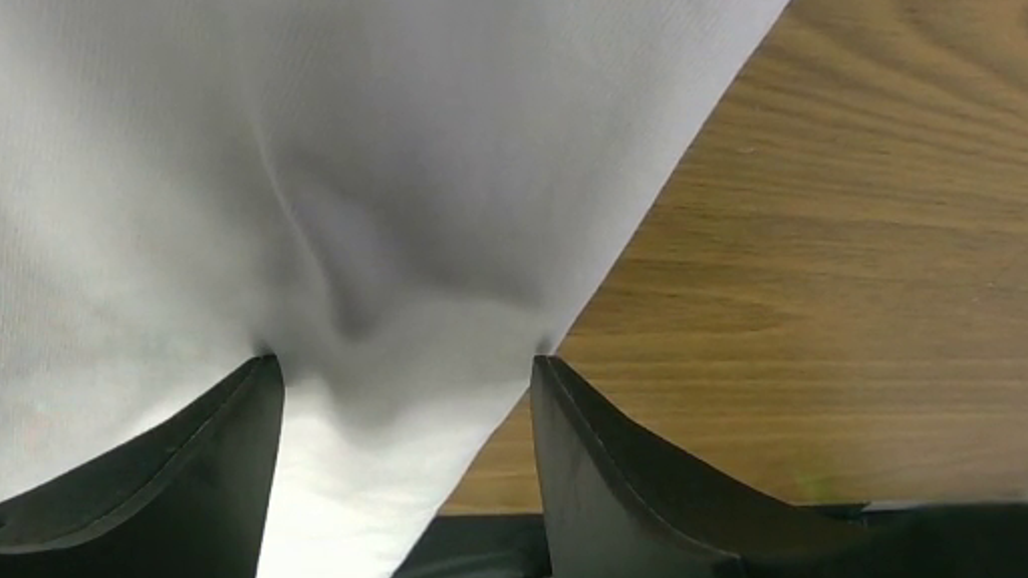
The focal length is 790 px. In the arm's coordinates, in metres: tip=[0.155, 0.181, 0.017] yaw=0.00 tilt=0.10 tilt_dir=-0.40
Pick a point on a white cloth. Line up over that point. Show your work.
White cloth: at (181, 81)
Where the gripper would land: (402, 371)
Offset right in the image ≈ -0.025 m
Offset up in the image ≈ 0.067 m
Image right, in the arm's axes = (cos(yaw), sin(yaw)) = (cos(0.00), sin(0.00)) = (1.000, 0.000)
Image up, in the arm's axes = (-sin(yaw), cos(yaw)) = (0.000, 1.000)
Move = offset right × image right + offset up × image up = -0.025 × (1.000, 0.000) + 0.067 × (0.000, 1.000) = (-0.025, 0.067) m
New position = tip + move = (0.155, 0.181) + (-0.025, 0.067) = (0.130, 0.248) m
Length of the move = √((-0.025)² + 0.067²) = 0.072 m
Lined up already (within 0.02 m)? 0.072 ≥ 0.02, so no
